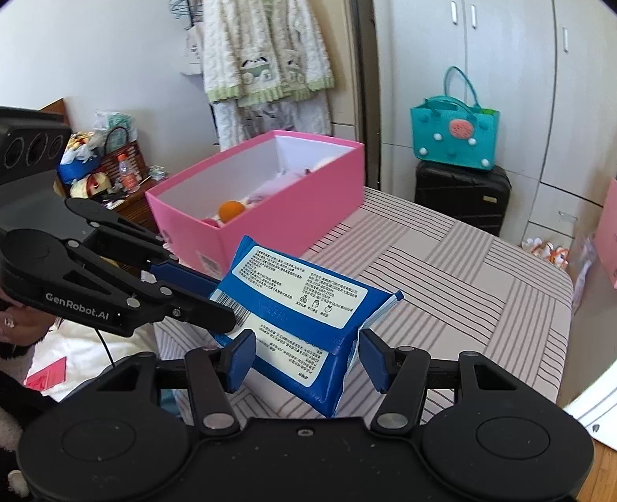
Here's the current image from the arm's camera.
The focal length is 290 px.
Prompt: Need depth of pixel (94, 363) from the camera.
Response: 53.1 cm.

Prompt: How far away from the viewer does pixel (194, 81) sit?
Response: 137.0 cm.

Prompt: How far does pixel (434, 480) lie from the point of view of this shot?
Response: 3.5 cm.

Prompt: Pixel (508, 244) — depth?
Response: 39.1 cm.

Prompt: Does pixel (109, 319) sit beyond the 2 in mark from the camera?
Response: Yes.

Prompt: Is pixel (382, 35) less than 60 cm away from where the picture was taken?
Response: No.

